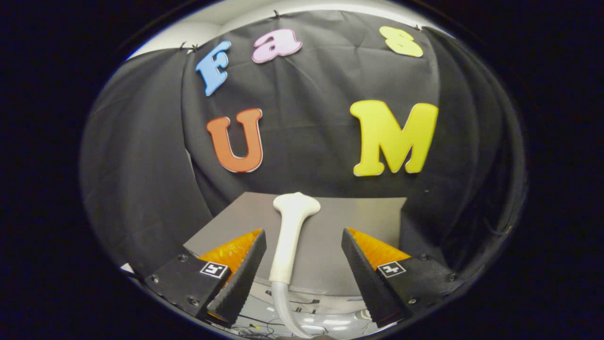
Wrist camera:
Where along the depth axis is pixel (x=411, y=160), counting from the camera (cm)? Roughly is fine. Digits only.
50

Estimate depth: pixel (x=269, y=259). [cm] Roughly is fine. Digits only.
23

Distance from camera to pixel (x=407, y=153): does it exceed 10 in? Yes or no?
Yes

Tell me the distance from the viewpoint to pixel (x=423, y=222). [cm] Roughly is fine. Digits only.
17

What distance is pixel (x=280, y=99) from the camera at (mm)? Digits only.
493

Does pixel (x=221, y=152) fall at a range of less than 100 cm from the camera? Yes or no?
Yes

